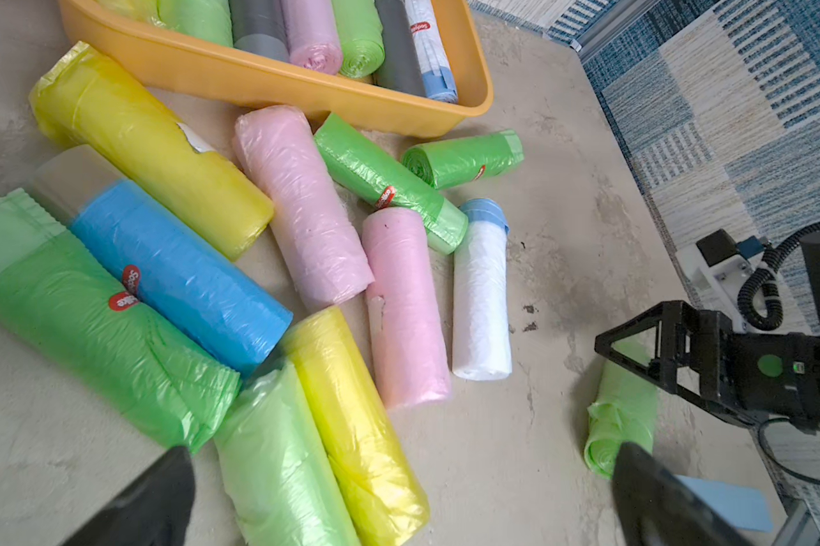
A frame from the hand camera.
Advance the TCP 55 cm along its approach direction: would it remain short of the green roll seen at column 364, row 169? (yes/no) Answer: no
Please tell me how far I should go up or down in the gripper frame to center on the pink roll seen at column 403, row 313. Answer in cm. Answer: In the end effector's frame, the vertical correction needed to align with the pink roll seen at column 403, row 313 is 10 cm down.
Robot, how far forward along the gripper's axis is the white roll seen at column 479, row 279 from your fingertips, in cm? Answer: Counting only the direction the gripper points, the white roll seen at column 479, row 279 is ahead of the jaw tips by 23 cm.
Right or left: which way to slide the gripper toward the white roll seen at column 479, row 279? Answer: To line up with the white roll seen at column 479, row 279, the gripper must shift right.
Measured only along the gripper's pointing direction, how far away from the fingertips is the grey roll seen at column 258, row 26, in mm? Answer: Counting only the direction the gripper points, the grey roll seen at column 258, row 26 is ahead of the jaw tips by 279 mm.
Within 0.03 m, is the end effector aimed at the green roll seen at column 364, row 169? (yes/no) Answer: no
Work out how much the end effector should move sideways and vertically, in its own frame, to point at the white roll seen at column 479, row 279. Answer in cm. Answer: The alignment correction needed for the white roll seen at column 479, row 279 in the end effector's frame is 6 cm right and 11 cm down.
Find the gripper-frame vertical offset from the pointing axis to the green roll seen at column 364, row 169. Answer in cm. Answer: The TCP, moving up or down in the end effector's frame to center on the green roll seen at column 364, row 169, needs to go 3 cm down.
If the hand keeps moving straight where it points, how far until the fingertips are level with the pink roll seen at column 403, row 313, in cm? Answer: In the gripper's forward direction, the gap from the tips to the pink roll seen at column 403, row 313 measures 17 cm.
